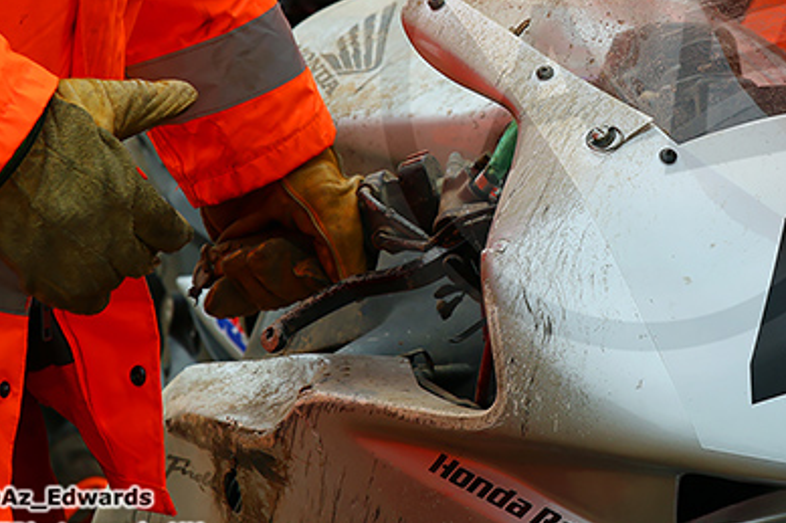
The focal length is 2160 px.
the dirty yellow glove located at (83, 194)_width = 12 centimetres
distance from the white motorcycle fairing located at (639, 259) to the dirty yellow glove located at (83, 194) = 35 centimetres
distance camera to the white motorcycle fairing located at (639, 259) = 120 centimetres
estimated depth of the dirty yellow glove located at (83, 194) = 129 centimetres
